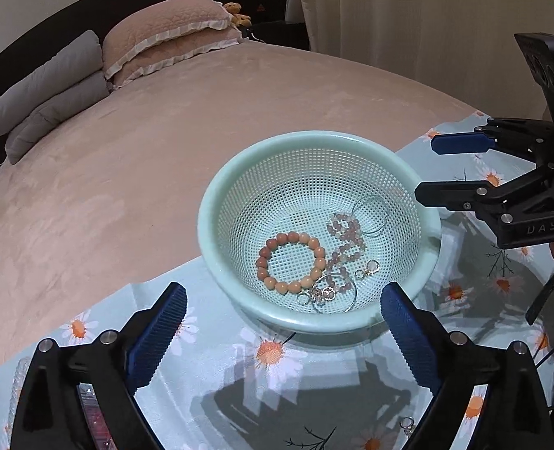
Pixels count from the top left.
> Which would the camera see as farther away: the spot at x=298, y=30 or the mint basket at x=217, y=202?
the spot at x=298, y=30
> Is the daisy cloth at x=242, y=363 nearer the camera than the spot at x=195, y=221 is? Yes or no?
yes
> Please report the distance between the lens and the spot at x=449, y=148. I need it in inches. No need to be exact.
around 7 in
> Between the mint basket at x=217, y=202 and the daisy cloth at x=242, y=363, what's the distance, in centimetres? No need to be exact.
around 14 cm
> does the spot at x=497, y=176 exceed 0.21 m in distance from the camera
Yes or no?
yes
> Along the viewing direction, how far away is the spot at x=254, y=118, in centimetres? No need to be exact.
around 45 cm
